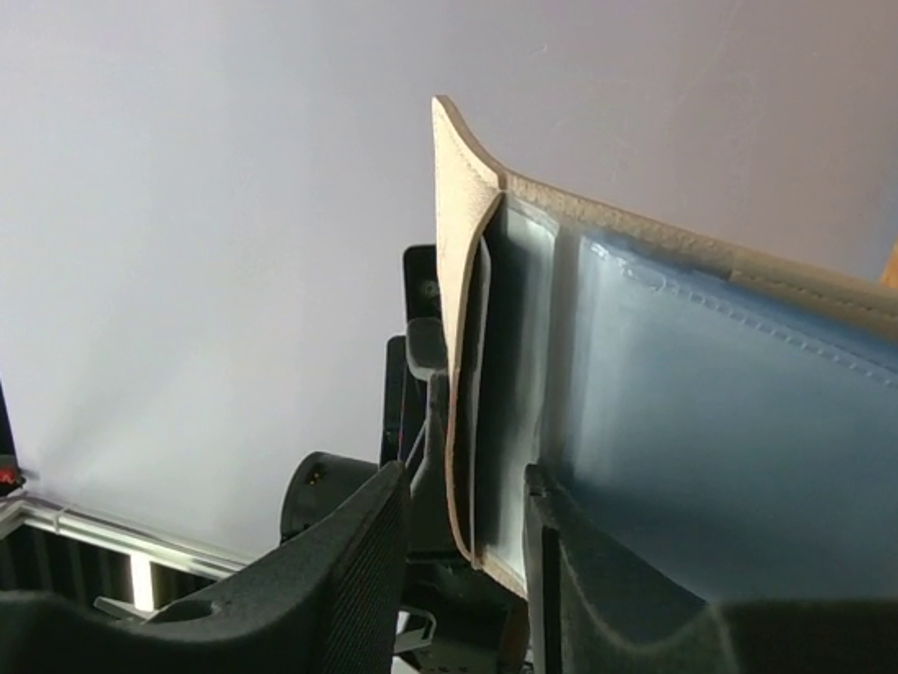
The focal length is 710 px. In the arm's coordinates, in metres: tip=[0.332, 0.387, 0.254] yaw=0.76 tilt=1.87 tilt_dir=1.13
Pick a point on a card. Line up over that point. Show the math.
Card: at (790, 426)
Spot straight below the gripper: right of the image
Offset right in the image ≈ 0.015 m, after correcting for the viewing angle (in raw pixels, the point is left of the landing spot)
Offset up in the image ≈ -0.042 m
Image right, in the arm's axes = (cos(yaw), sin(yaw)) = (cos(0.76), sin(0.76)) = (0.725, 0.689)
Image up, in the arm's axes = (-sin(yaw), cos(yaw)) = (-0.689, 0.725)
Move = offset right * image right + offset up * image up = 0.015 * (0.725, 0.689) + (-0.042) * (-0.689, 0.725) = (0.040, -0.020) m
Goal = tip + move = (0.332, 0.387) + (0.040, -0.020) = (0.372, 0.367) m
Distance to move = sqrt(0.040^2 + (-0.020)^2) = 0.045 m
Already lined up (within 0.02 m)? 0.045 >= 0.02, so no
